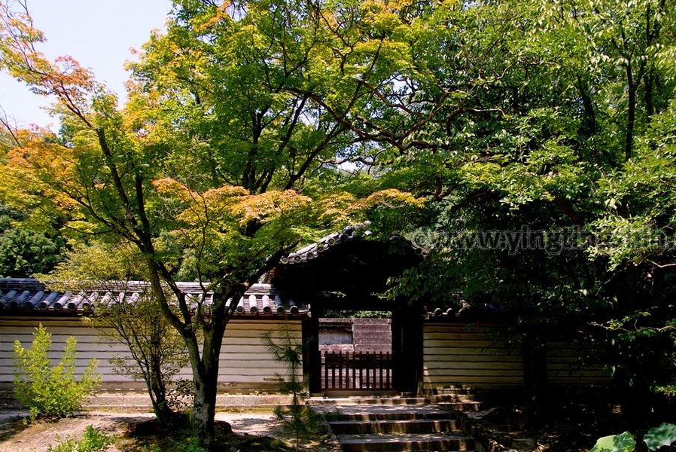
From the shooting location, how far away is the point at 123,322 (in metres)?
9.30

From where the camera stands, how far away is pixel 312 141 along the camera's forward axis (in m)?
8.87

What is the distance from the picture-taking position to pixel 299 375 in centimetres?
1263

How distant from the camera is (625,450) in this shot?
371 cm

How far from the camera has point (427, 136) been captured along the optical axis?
1070 centimetres

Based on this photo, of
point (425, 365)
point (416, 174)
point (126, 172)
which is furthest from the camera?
point (425, 365)

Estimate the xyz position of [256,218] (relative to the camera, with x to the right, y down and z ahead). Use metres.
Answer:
(-1.06, -0.10, 7.17)

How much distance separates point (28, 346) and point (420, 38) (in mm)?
10235

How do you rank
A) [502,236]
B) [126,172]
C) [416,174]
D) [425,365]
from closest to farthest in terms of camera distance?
[126,172]
[416,174]
[502,236]
[425,365]

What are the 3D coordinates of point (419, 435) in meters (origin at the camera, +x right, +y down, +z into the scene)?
(1.57, 4.02, 10.45)

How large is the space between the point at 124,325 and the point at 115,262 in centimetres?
108

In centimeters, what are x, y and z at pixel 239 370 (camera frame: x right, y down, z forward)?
(-224, 327, 1244)

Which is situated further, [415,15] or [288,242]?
[415,15]

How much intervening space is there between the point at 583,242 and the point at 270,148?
16.5 feet

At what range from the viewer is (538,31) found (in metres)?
8.64

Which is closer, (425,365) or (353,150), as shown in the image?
(353,150)

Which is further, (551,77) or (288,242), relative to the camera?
(551,77)

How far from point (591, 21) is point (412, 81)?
360 cm

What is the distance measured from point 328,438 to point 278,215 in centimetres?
472

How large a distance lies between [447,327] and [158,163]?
8.39 m

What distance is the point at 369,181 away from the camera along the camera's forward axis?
8.78 metres

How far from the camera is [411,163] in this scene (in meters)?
9.22

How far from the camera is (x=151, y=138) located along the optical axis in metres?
7.00
